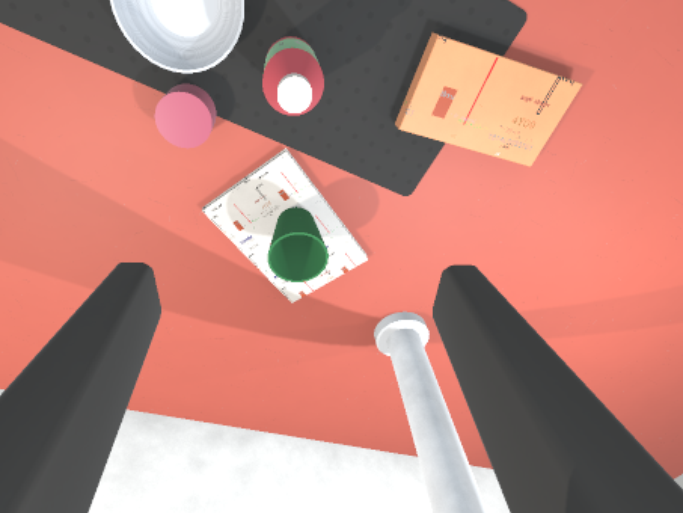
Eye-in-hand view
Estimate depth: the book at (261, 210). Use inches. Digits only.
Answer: 21.3
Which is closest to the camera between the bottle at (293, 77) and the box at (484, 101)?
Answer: bottle
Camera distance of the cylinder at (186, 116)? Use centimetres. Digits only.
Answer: 43.4
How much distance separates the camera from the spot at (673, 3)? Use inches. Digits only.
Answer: 19.0
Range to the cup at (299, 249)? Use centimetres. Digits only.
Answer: 55.4
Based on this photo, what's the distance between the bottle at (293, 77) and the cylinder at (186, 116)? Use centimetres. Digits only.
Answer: 16.3
